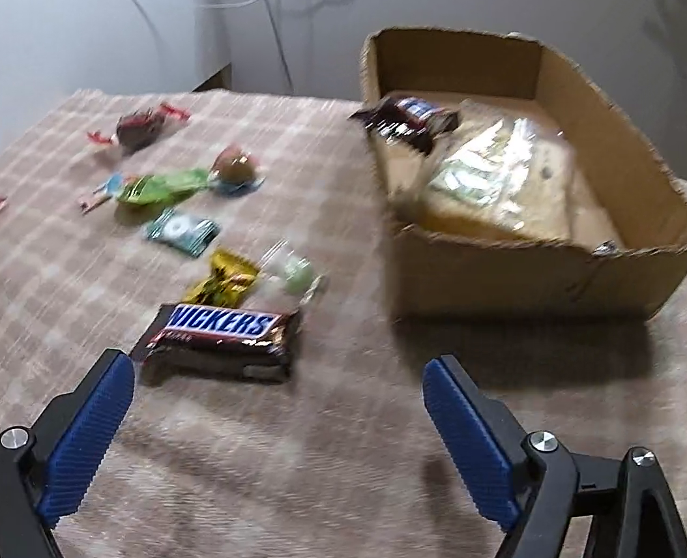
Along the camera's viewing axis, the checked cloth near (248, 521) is 5.1 inches out.
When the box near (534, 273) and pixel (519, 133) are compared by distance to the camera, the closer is the box near (534, 273).
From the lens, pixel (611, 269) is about 5.3 inches away.
